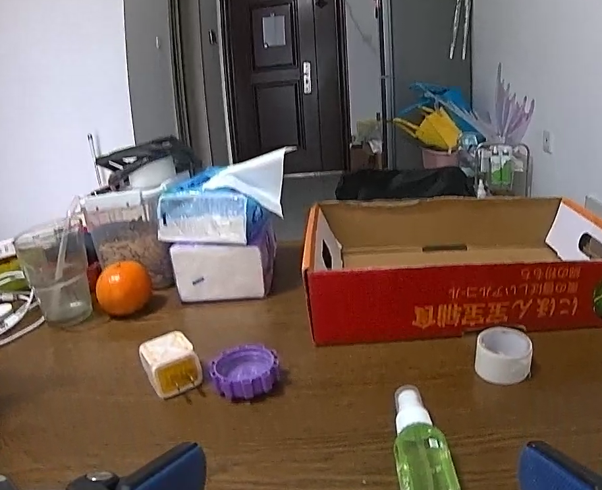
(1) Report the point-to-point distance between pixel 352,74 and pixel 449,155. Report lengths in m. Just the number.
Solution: 2.43
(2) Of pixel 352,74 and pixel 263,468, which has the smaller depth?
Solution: pixel 263,468
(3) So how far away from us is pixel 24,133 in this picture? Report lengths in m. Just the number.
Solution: 2.66
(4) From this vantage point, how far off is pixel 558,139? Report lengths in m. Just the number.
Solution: 1.71
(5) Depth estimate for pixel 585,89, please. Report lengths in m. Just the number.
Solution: 1.44
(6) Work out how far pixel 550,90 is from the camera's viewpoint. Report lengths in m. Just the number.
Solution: 1.73
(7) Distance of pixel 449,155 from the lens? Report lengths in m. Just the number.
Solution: 2.48
